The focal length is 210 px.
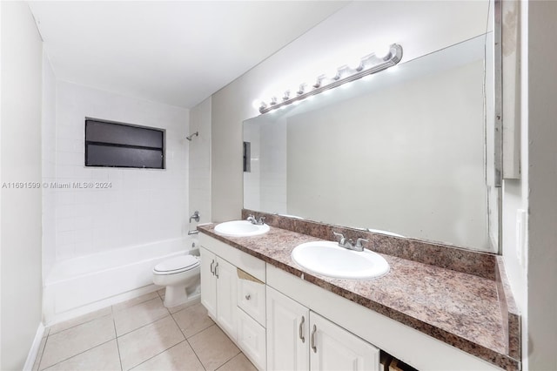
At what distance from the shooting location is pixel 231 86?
2316mm

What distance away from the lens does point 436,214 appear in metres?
1.04

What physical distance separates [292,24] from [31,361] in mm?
2946

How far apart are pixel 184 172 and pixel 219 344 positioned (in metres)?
2.39

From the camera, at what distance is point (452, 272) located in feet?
3.03

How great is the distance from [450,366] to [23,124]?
92.8 inches

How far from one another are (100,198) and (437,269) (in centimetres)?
330

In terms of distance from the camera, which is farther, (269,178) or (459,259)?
(269,178)

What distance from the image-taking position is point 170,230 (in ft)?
10.1

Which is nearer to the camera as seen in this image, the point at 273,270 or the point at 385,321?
the point at 385,321

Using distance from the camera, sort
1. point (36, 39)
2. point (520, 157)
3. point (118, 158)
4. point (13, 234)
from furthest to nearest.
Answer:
point (118, 158) > point (36, 39) > point (13, 234) > point (520, 157)

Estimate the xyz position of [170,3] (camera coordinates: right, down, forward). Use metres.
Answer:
(-0.67, -1.13, 1.28)

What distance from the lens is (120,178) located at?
8.72 feet

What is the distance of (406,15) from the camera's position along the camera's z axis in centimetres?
108

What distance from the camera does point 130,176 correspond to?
8.98 feet

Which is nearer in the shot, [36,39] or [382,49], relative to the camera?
[382,49]

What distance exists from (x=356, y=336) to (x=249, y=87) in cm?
212

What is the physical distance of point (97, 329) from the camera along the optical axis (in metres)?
1.75

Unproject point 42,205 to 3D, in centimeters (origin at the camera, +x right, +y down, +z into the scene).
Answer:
(-200, 17, 175)

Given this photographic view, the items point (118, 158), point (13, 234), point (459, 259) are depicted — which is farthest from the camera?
point (118, 158)

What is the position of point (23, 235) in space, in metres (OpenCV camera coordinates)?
(-1.58, 0.31, 1.27)

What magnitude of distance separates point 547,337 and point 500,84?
642 millimetres

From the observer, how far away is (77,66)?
78.2 inches
